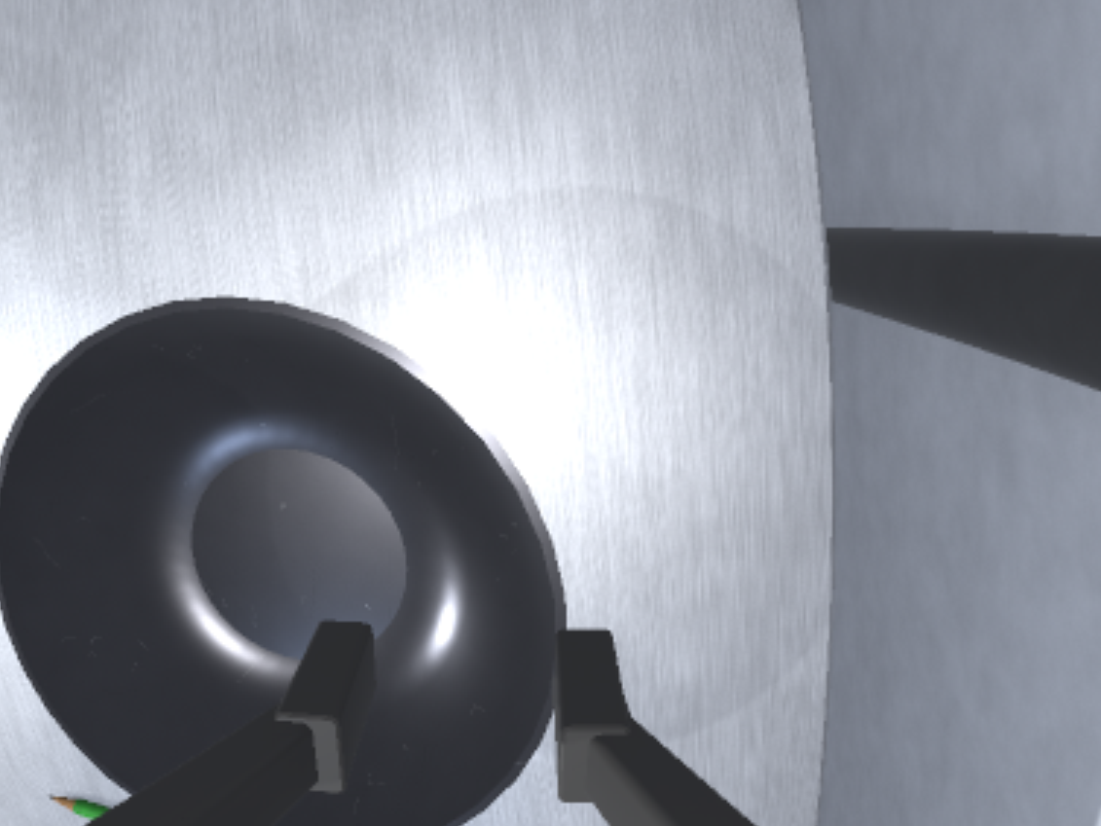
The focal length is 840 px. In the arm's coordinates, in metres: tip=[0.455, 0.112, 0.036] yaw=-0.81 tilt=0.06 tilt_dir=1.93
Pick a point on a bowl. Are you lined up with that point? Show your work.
Bowl: at (258, 532)
Spot straight below the gripper: (505, 508)
Error right in the image ≈ -0.084 m
Error up in the image ≈ -0.023 m
Image right, in the arm's axes = (cos(yaw), sin(yaw)) = (cos(-0.81), sin(-0.81)) = (0.689, -0.724)
Image up, in the arm's axes = (-sin(yaw), cos(yaw)) = (0.724, 0.689)
Move = error right · image right + error up · image up = -0.084 · (0.689, -0.724) + (-0.023) · (0.724, 0.689) = (-0.075, 0.045) m
Goal = tip + move = (0.455, 0.112) + (-0.075, 0.045) = (0.380, 0.157) m
Distance to move = √((-0.075)² + 0.045²) = 0.087 m
Lined up (within 0.02 m)? 0.087 ≥ 0.02, so no
